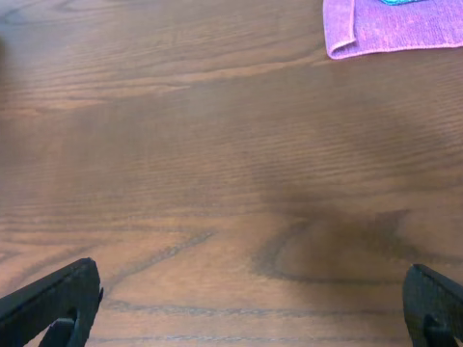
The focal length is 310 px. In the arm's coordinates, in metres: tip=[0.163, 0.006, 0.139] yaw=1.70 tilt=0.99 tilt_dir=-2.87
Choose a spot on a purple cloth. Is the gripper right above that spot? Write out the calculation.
Purple cloth: at (370, 27)
Where the gripper would land: (292, 329)
Error right in the picture ≈ 0.108 m
Error up in the picture ≈ 0.302 m
Picture right, in the arm's axes = (cos(yaw), sin(yaw)) = (cos(1.70), sin(1.70)) = (-0.129, 0.992)
Picture up, in the arm's axes = (-sin(yaw), cos(yaw)) = (-0.992, -0.129)
Move = error right × picture right + error up × picture up = 0.108 × (-0.129, 0.992) + 0.302 × (-0.992, -0.129) = (-0.314, 0.068) m
Goal = tip + move = (0.163, 0.006) + (-0.314, 0.068) = (-0.151, 0.074) m
Length of the move = √((-0.314)² + 0.068²) = 0.321 m
Lined up (within 0.02 m)? 0.321 ≥ 0.02, so no
